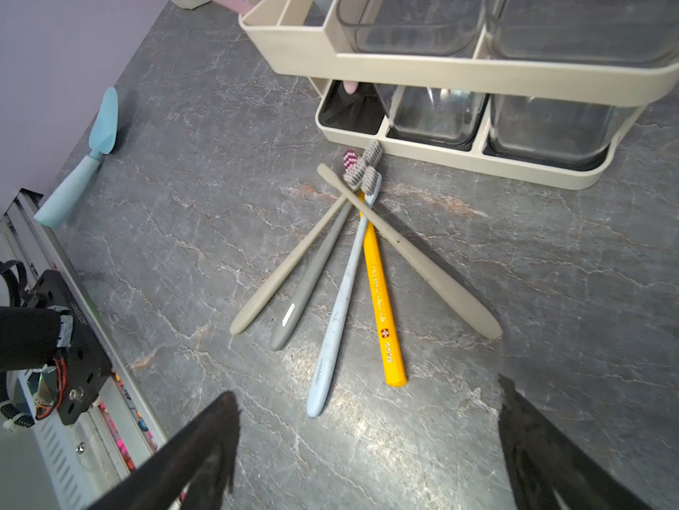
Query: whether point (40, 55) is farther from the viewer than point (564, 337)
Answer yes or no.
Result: Yes.
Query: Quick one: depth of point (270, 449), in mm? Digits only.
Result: 233
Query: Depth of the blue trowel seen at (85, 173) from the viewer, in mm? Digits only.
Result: 434
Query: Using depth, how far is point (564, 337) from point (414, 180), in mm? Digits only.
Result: 145
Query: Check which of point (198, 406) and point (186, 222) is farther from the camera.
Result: point (186, 222)
